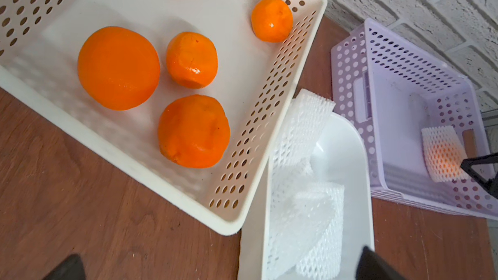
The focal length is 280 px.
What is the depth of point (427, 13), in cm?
50.7
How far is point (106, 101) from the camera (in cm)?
26.2
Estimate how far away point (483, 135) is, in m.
0.53
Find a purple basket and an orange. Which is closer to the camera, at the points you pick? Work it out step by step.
Purple basket: pixel (398, 91), depth ≈ 57.1 cm
Orange: pixel (118, 57), depth ≈ 25.6 cm
Comparison: 25.6 < 57.1
Closer: orange
